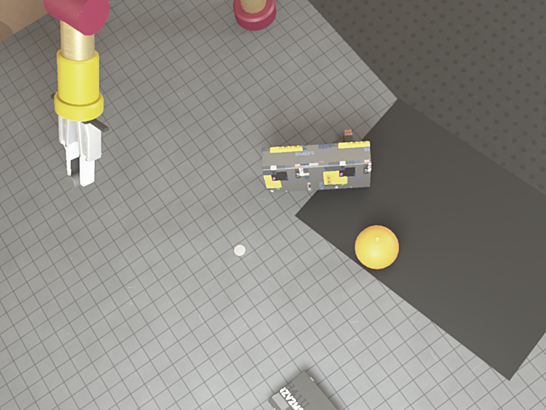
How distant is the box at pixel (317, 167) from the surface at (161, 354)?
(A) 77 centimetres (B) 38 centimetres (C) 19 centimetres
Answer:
B
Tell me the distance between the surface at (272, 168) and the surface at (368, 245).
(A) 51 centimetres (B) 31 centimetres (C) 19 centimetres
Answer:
C
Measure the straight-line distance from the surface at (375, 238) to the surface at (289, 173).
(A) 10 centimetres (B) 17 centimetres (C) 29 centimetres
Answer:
B
